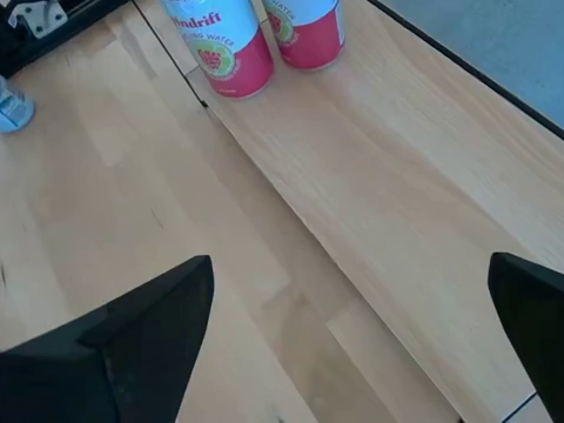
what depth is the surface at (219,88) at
0.365 meters
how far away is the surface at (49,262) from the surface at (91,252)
0.046 meters
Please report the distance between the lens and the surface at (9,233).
0.438 meters
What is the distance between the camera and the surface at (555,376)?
0.076 meters
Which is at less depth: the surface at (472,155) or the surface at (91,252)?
The surface at (472,155)
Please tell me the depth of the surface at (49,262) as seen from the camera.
0.408 meters
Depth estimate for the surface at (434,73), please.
0.333 meters
